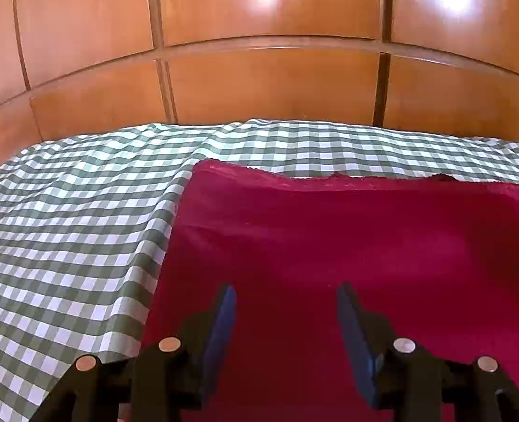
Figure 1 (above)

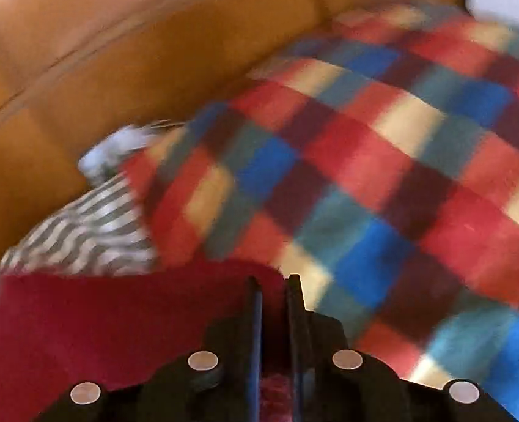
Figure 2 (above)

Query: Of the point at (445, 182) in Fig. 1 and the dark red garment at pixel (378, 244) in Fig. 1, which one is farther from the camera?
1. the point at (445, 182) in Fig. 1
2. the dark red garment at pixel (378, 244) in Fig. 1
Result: 1. the point at (445, 182) in Fig. 1
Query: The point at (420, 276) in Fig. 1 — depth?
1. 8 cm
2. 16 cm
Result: 2. 16 cm
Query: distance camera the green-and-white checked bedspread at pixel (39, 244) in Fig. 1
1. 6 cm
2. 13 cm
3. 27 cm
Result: 3. 27 cm
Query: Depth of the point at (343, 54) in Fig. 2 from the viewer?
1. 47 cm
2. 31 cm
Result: 2. 31 cm
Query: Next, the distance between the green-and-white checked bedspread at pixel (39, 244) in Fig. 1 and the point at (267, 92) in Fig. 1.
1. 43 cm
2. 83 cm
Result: 1. 43 cm
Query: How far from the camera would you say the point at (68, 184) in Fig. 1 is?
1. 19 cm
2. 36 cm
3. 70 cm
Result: 2. 36 cm
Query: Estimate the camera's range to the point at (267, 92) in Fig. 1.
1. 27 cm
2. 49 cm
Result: 2. 49 cm
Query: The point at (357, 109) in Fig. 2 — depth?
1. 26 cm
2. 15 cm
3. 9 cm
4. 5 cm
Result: 1. 26 cm
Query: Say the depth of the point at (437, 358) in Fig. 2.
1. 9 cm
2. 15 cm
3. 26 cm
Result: 2. 15 cm
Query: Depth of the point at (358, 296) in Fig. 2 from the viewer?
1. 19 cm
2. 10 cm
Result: 1. 19 cm
